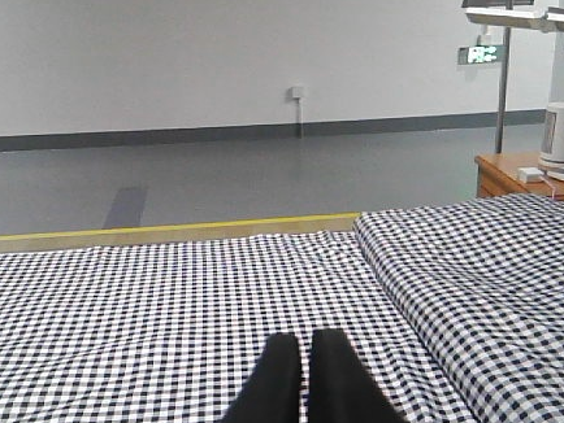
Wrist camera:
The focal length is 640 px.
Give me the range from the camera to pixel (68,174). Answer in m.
3.99
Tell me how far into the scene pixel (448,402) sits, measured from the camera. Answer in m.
0.87
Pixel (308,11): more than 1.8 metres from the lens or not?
yes
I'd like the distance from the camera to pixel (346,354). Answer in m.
0.10
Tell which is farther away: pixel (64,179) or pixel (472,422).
pixel (64,179)
